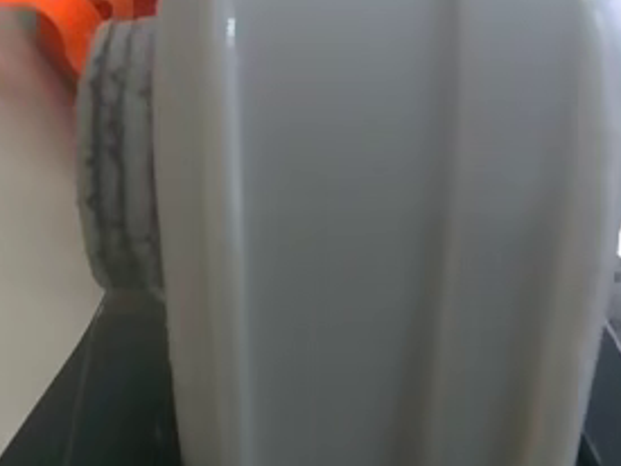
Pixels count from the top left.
10 cm — is the box seen at x=387, y=240 closer than that to the camera? yes
What's the range from the camera to pixel x=414, y=229? [cm] Its depth is about 5.5 cm.
Depth estimate for pixel x=138, y=157, please. [cm] I'd say 6.3 cm.
What's the depth of pixel x=296, y=220 in this frame? [cm] 5.4 cm.
Estimate the distance from the camera to pixel x=127, y=265. [cm] About 6.5 cm from the camera.
how far away is pixel x=506, y=50 from the camera in this shot
[cm] Looks like 5.5 cm.
Say how far pixel x=414, y=229 is from the box seen at x=387, y=240. [cm] Around 0.2 cm, point to point.
